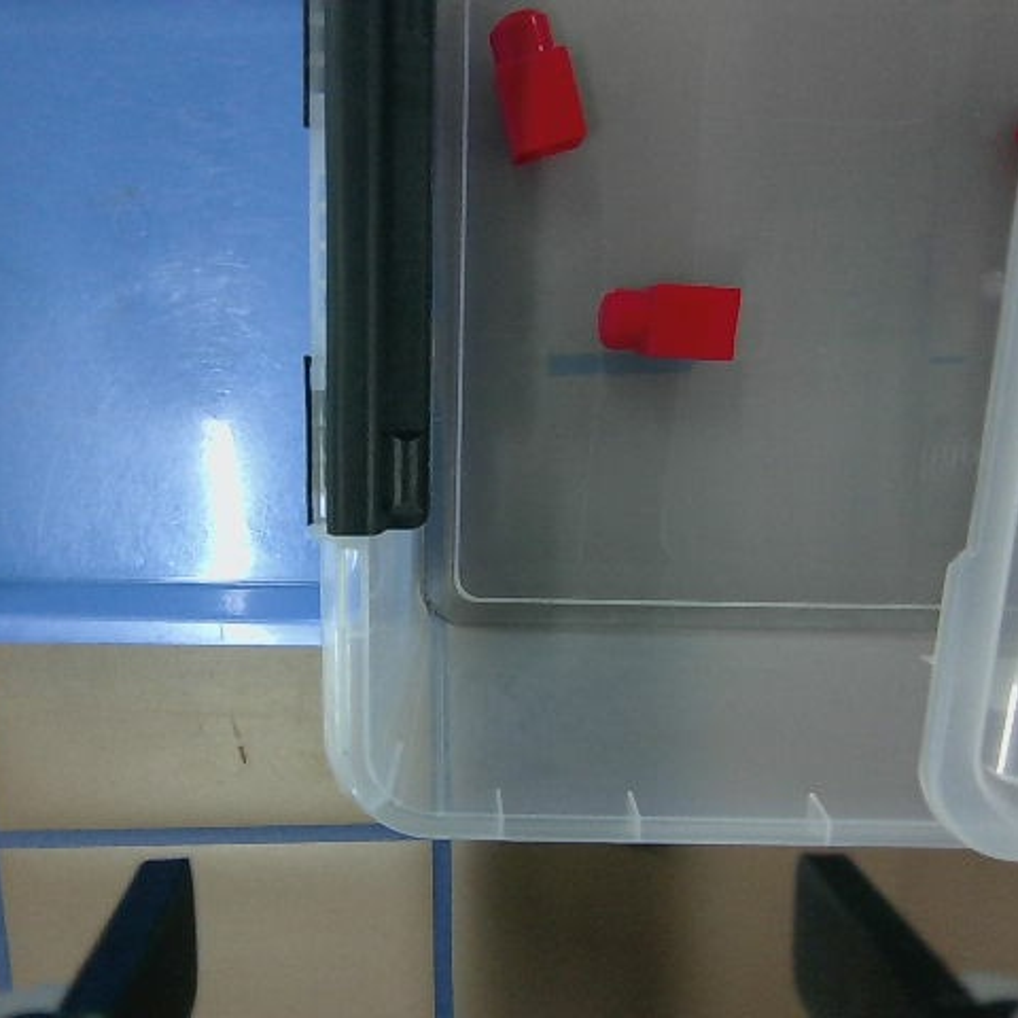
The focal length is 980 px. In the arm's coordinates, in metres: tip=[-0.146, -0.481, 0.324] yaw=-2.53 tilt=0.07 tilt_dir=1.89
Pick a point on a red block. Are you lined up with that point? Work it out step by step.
Red block: pixel (671, 323)
Where the gripper would land: (464, 516)
Error right in the picture ≈ 0.090 m
Error up in the picture ≈ 0.091 m
Picture right, in the arm's axes = (cos(yaw), sin(yaw)) = (cos(-2.53), sin(-2.53)) = (-0.819, -0.574)
Picture up, in the arm's axes = (-sin(yaw), cos(yaw)) = (0.574, -0.819)
Move = error right × picture right + error up × picture up = 0.090 × (-0.819, -0.574) + 0.091 × (0.574, -0.819) = (-0.021, -0.126) m
New position = tip + move = (-0.146, -0.481) + (-0.021, -0.126) = (-0.167, -0.607) m
Length of the move = √((-0.021)² + (-0.126)²) = 0.128 m
Lined up (within 0.02 m)? 0.128 ≥ 0.02, so no
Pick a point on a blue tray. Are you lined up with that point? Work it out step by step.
Blue tray: pixel (60, 185)
Where the gripper would land: (464, 516)
Error right in the picture ≈ -0.187 m
Error up in the picture ≈ 0.159 m
Picture right, in the arm's axes = (cos(yaw), sin(yaw)) = (cos(-2.53), sin(-2.53)) = (-0.819, -0.574)
Picture up, in the arm's axes = (-sin(yaw), cos(yaw)) = (0.574, -0.819)
Move = error right × picture right + error up × picture up = -0.187 × (-0.819, -0.574) + 0.159 × (0.574, -0.819) = (0.244, -0.023) m
New position = tip + move = (-0.146, -0.481) + (0.244, -0.023) = (0.098, -0.504) m
Length of the move = √(0.244² + (-0.023)²) = 0.245 m
Lined up (within 0.02 m)? 0.245 ≥ 0.02, so no
